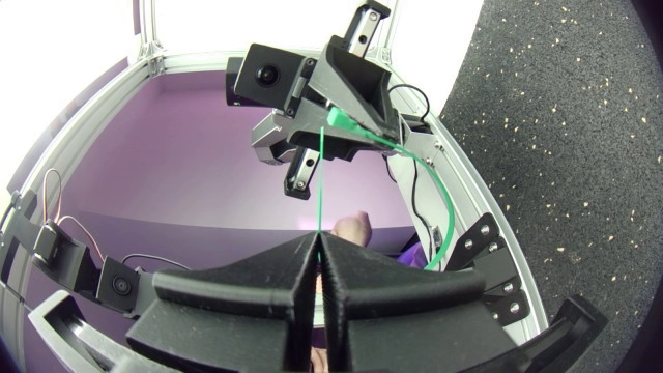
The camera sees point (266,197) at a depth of 5.2 ft.
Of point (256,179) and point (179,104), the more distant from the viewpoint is point (179,104).
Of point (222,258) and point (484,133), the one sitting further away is point (222,258).
